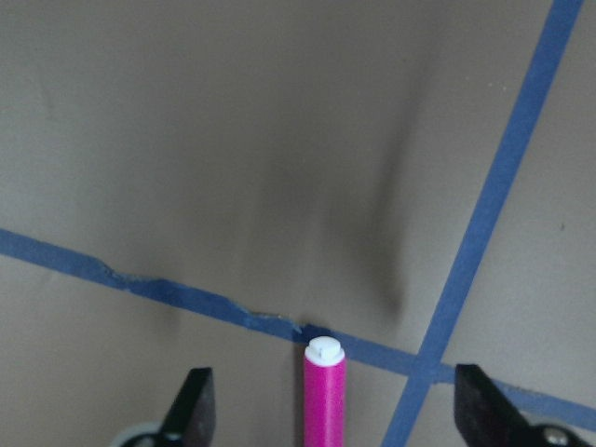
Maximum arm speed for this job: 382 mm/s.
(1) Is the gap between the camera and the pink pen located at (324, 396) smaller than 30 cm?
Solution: Yes.
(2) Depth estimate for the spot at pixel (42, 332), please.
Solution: 17.6 cm.
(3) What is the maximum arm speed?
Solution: 382 mm/s
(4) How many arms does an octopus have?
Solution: Eight arms
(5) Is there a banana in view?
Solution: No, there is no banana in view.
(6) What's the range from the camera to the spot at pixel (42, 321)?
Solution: 17.5 cm.
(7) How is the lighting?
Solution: Rather dim, with soft shadows.
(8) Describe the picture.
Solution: A bright pink, pen-like stick with a whitish tip lies on a grey surface crossed by blue tape lines, with dark gripper fingers at the bottom edge.
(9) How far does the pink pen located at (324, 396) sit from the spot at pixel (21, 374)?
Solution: 12.6 cm.
